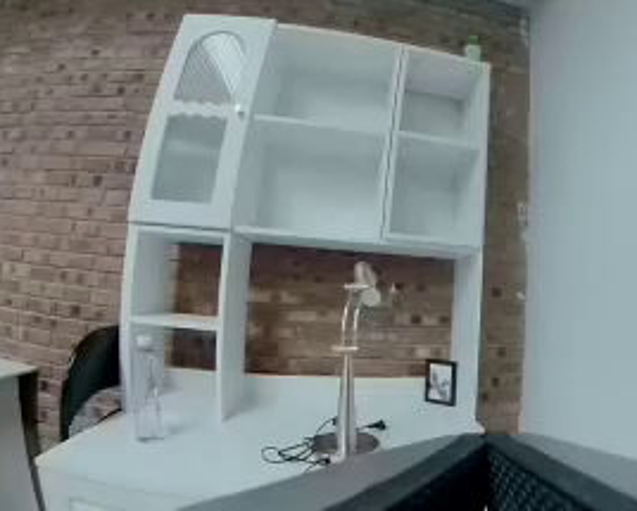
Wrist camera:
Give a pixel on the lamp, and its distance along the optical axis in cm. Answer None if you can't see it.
x=348, y=364, 78.8 cm

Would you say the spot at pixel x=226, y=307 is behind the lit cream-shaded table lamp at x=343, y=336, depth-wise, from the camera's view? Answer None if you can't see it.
None

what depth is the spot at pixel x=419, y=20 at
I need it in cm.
136.2 cm

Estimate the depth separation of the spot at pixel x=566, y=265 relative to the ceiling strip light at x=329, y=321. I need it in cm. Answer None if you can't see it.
None

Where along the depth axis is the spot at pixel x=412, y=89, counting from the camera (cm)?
122.4 cm

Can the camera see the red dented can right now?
no

